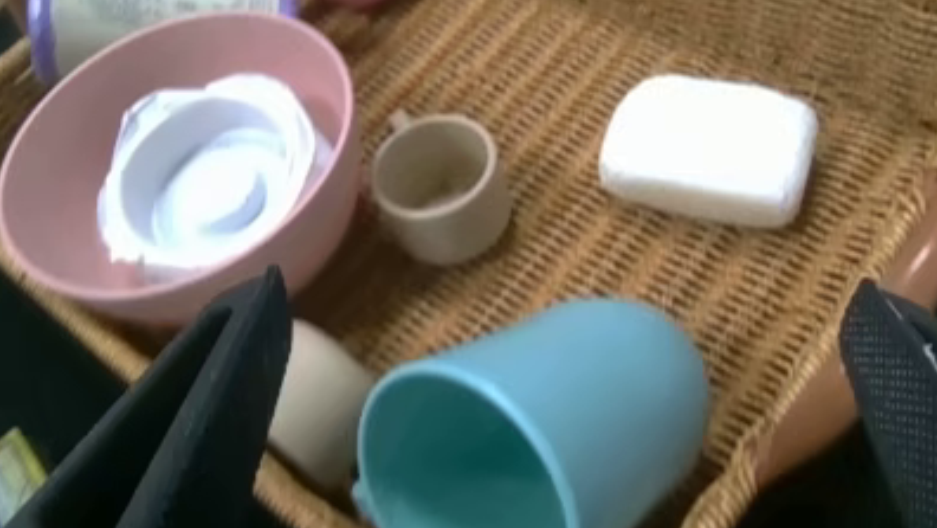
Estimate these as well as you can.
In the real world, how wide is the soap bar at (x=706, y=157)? Around 56 millimetres, I'd say.
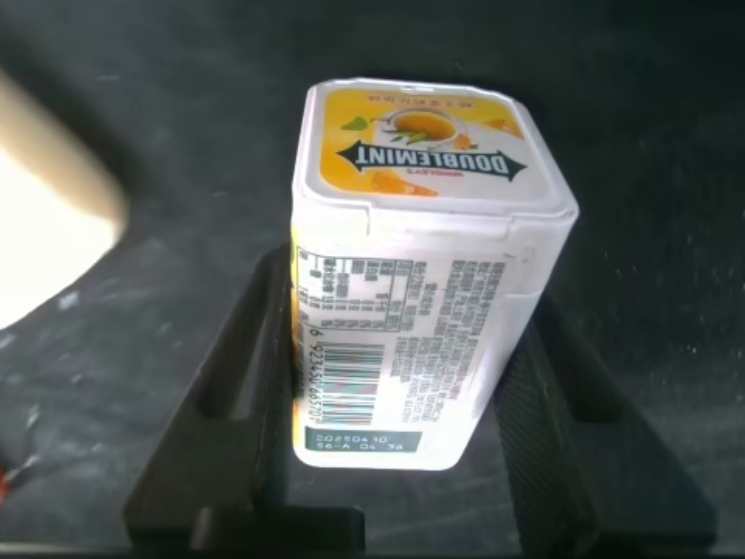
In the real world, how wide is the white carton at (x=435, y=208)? Around 47 millimetres, I'd say.
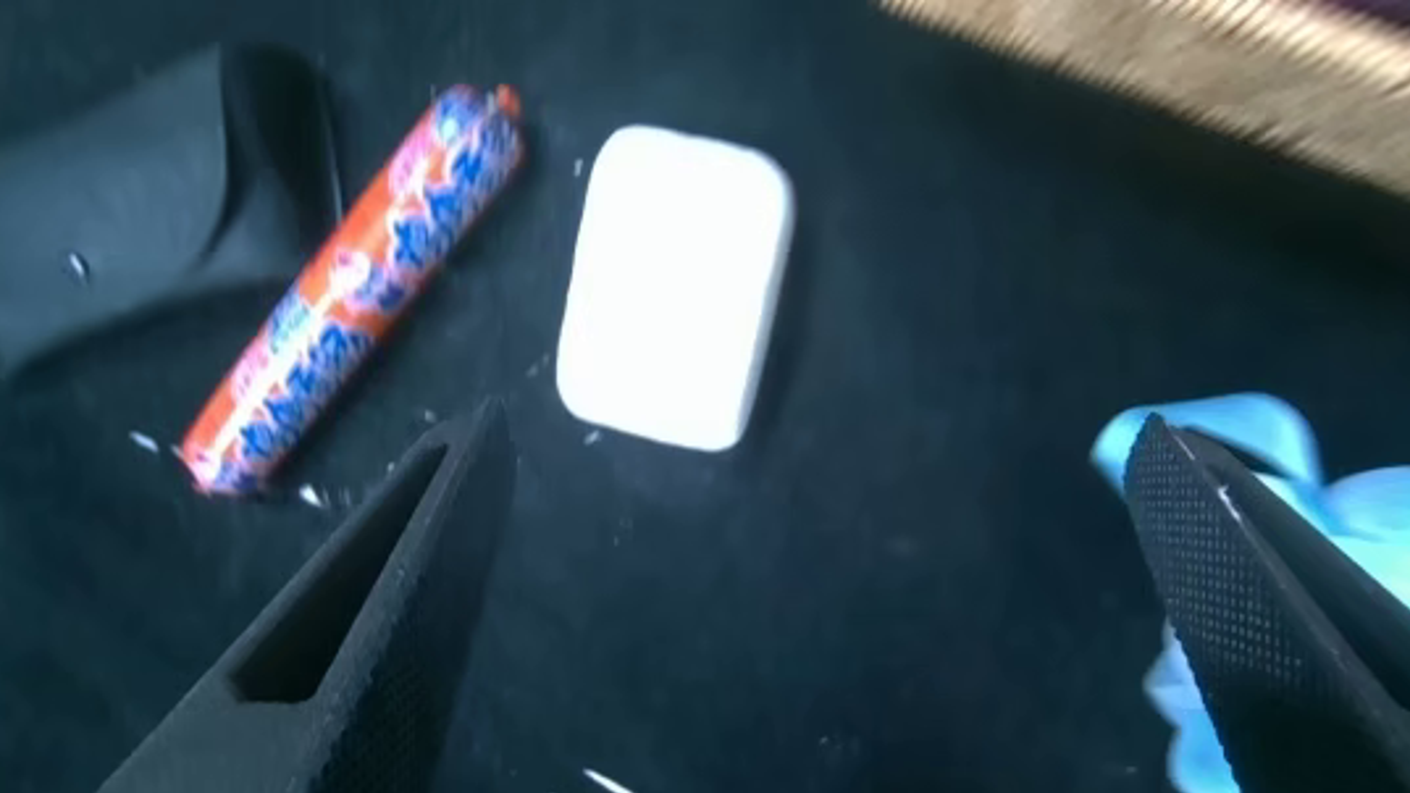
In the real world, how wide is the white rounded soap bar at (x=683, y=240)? Around 60 millimetres, I'd say.
